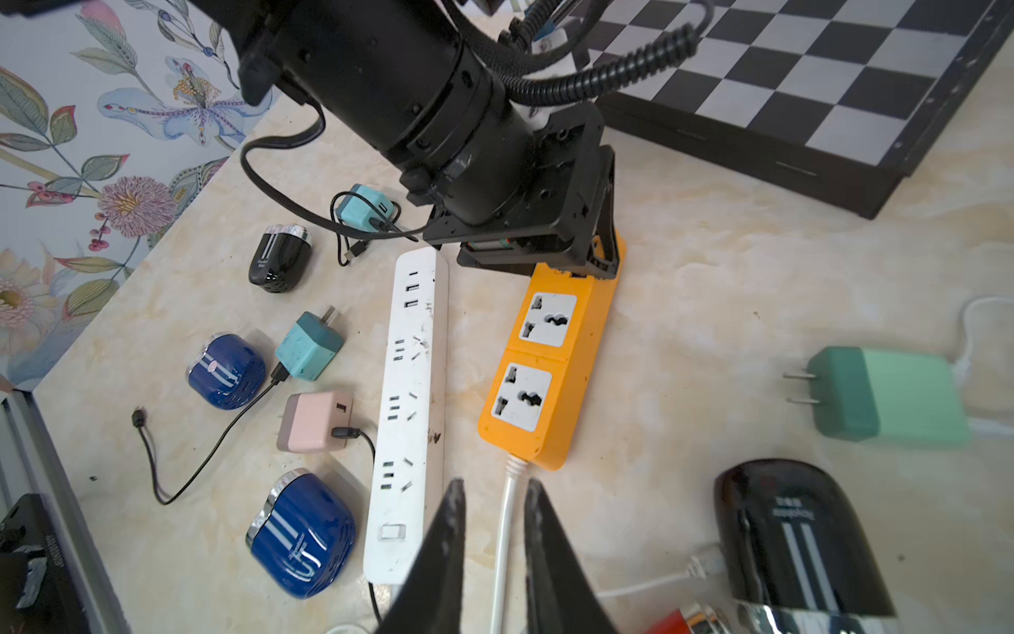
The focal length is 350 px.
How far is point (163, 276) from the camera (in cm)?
48.4
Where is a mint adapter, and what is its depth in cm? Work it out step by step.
Pixel: (883, 395)
Opposite edges: (885, 439), (892, 350)
Size in the image = √((892 - 885)² + (439 - 350)²) = 89 px
Actual size ≈ 4.2 cm
Distance = focal length × actual size / size in the image = 350 × 4.2 / 89 = 16.5 cm
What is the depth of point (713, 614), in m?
0.164
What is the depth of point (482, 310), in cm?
29.7
